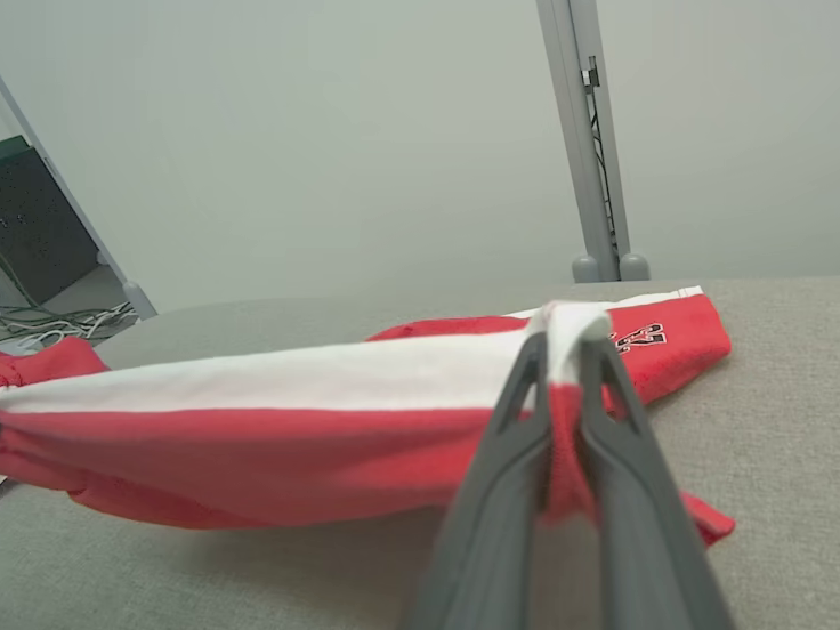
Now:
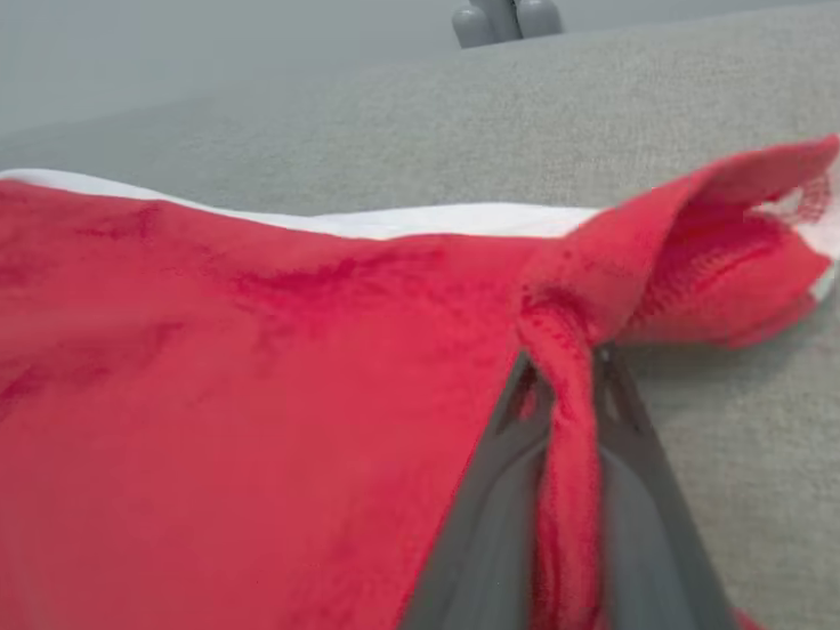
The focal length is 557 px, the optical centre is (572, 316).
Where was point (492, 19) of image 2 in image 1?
[601, 266]
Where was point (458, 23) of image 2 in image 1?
[576, 266]
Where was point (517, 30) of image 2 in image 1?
[617, 274]
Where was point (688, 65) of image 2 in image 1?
[755, 302]
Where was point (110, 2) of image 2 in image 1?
[332, 225]
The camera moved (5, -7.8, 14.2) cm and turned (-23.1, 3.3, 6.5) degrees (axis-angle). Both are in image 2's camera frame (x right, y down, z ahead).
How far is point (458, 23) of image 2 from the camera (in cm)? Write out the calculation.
Same point in image 1: (576, 266)
Lens distortion: small
Corrected for the turn = (576, 266) rotated by (23.1, -3.3, -6.5) degrees = (521, 19)
Shift in x = 521 - 458 = 63 px
Pixels from centre = 521 - 572 = -51 px
Depth = (focal length × move right - pixels from centre × move ahead) / shift = (557 × 5 - (-51) × 14.2) / 63 = (2785 - (-724.2)) / 63 = 3509.2 / 63 = 55.7 cm
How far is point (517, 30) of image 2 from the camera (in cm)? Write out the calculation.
Same point in image 1: (617, 274)
Lens distortion: small
Corrected for the turn = (617, 274) rotated by (23.1, -3.3, -6.5) degrees = (568, 24)
Shift in x = 568 - 517 = 51 px
Pixels from centre = 568 - 572 = -4 px
Depth = (focal length × move right - pixels from centre × move ahead) / shift = (557 × 5 - (-4) × 14.2) / 51 = (2785 - (-56.8)) / 51 = 2841.8 / 51 = 55.7 cm
